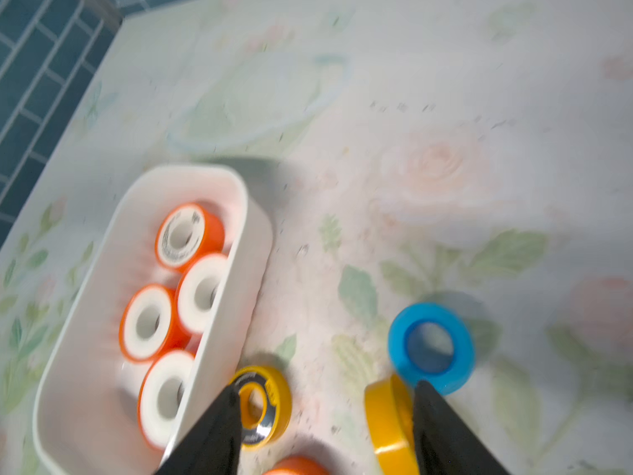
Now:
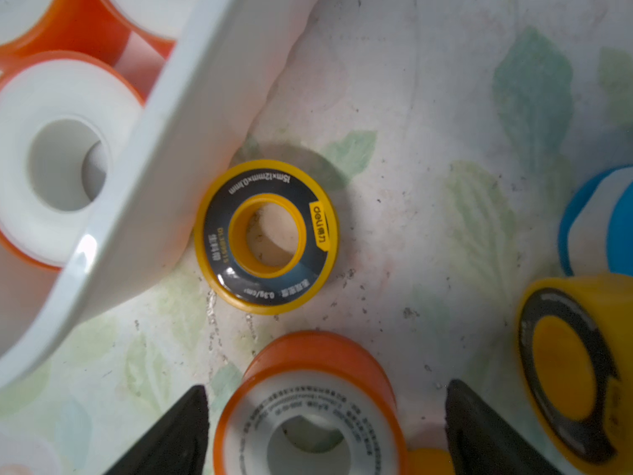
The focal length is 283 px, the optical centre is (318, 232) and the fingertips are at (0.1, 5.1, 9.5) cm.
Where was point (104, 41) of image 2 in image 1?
[183, 337]
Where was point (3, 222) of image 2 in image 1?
[147, 433]
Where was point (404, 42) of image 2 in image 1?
[297, 290]
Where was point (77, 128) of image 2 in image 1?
[174, 380]
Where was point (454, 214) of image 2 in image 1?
[340, 363]
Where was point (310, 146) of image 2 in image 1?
[269, 351]
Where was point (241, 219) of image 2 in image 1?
[241, 400]
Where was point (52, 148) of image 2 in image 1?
[166, 391]
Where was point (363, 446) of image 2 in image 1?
out of view
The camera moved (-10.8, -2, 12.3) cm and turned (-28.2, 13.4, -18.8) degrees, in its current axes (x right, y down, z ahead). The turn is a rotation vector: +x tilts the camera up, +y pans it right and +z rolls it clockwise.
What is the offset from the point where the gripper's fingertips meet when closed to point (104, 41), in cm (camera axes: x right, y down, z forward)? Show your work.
Match in image 1: (183, 337)
Lens distortion: small, but non-square pixels can throw off triangulation
Depth ≈ 11.2 cm
Right of the camera ≈ -8.5 cm
Down from the camera ≈ -7.1 cm
Offset = (right, down, depth) − fingertips = (-8.5, -7.1, 11.2) − (0.1, 5.1, 9.5) = (-8.6, -12.2, 1.7) cm
Would closing now pinch that exact spot? no
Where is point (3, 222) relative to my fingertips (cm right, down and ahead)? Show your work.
Match in image 1: (147, 433)
Lens distortion: small, but non-square pixels can throw off triangulation
Depth ≈ 10.0 cm
Right of the camera = (x − centre x) × depth ÷ focal length = (3 − 318) × 10.0 ÷ 283 = -11.1 cm
Down from the camera = (y − centre y) × depth ÷ focal length = (222 − 232) × 10.0 ÷ 283 = -0.4 cm
Offset = (right, down, depth) − fingertips = (-11.1, -0.4, 10.0) − (0.1, 5.1, 9.5) = (-11.2, -5.5, 0.5) cm
Would closing now pinch that exact spot? no
